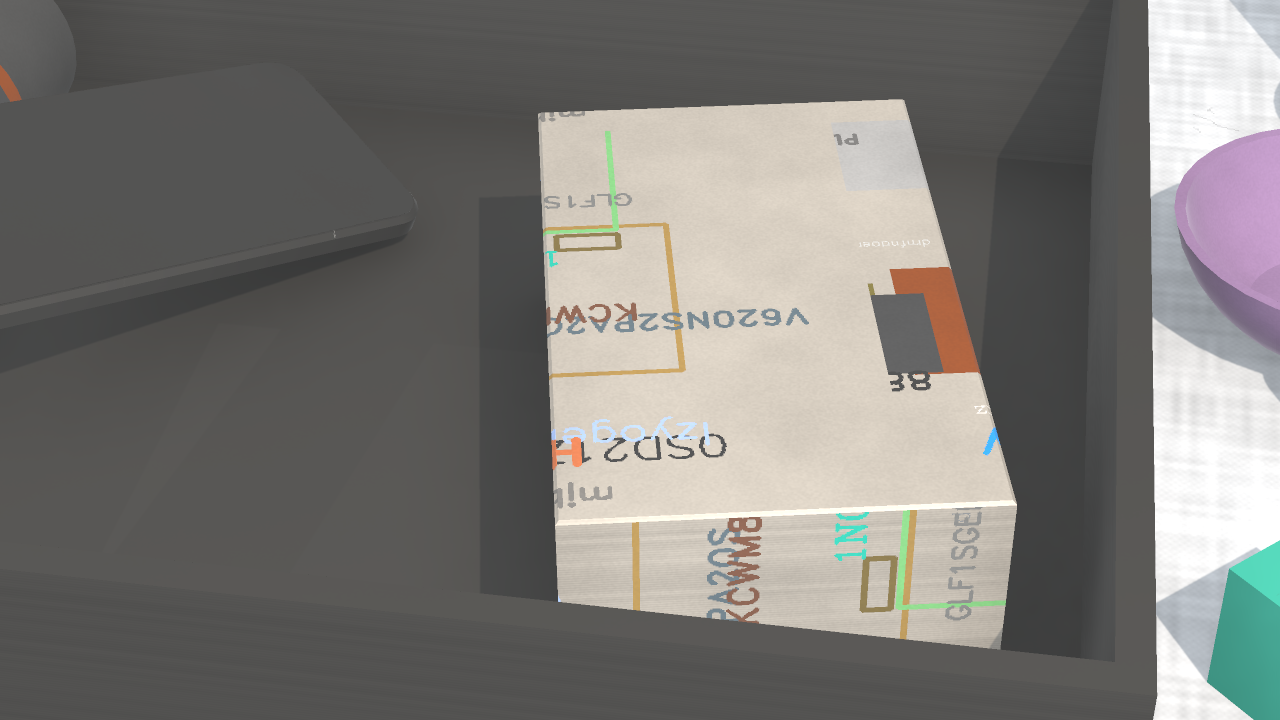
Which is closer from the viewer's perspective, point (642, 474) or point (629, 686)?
point (629, 686)

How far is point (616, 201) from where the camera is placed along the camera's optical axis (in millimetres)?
583

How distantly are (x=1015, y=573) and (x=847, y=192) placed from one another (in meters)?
0.10

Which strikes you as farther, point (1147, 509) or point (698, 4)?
point (698, 4)

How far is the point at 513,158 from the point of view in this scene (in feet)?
2.33

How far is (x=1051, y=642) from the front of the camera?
1.781ft

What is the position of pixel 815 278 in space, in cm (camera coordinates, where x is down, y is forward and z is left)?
(-1.9, 55.6, -4.2)

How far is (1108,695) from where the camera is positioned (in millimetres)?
432

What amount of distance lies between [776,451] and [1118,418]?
7.3cm

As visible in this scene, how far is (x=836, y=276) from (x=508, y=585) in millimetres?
107

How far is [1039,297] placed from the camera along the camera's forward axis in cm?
65.0

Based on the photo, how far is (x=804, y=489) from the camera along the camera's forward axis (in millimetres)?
496

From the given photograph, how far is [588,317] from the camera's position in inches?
21.44

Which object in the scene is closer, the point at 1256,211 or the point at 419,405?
the point at 419,405

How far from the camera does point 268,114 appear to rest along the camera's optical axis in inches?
26.54

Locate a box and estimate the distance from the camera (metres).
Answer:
[766, 375], 0.527 metres

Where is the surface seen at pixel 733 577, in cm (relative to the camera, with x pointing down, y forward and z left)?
(4.6, 50.0, -2.0)

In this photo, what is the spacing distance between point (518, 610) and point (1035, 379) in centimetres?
21.8
